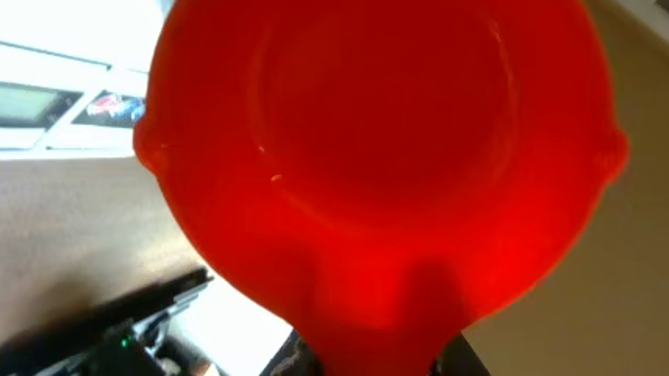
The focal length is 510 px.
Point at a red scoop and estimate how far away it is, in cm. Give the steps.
Location: (380, 142)
Endpoints: (212, 266), (583, 11)
Apparent size = √((583 − 212)² + (266 − 11)²) = 450 px
Actual size ≈ 7.2 cm
Depth = focal length × actual size ÷ apparent size = 510 × 7.2 ÷ 450 = 8.2 cm
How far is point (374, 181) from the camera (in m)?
0.090
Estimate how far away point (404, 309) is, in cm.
8.2
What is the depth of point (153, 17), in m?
0.202
